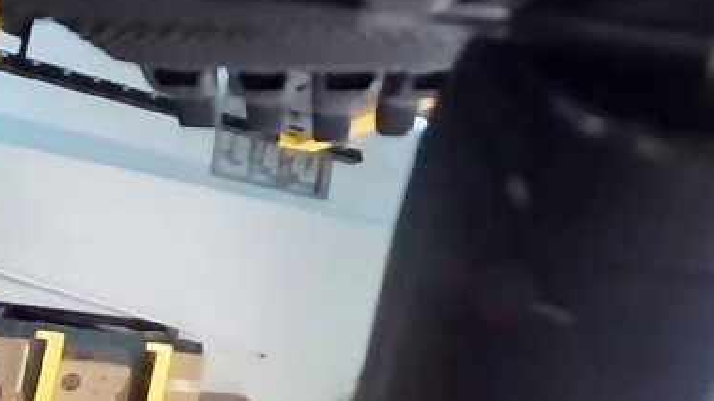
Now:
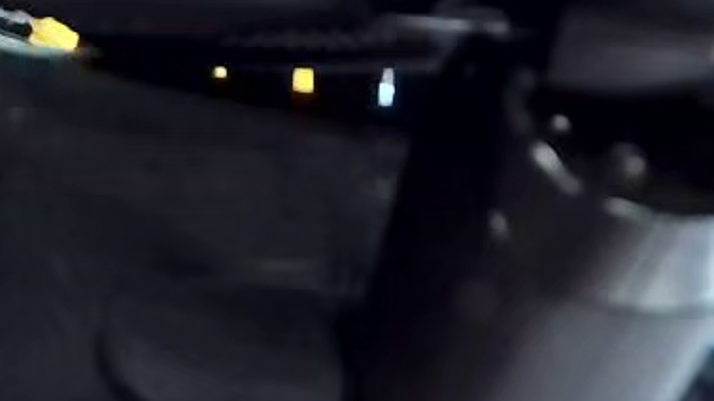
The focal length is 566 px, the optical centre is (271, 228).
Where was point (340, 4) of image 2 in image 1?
on the gripper
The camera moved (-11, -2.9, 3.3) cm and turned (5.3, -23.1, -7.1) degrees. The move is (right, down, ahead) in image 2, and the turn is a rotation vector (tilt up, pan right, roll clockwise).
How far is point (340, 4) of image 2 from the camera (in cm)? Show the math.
Match in image 1: it moves with the camera, so can't triangulate
Depth by eye ≈ 4.6 cm
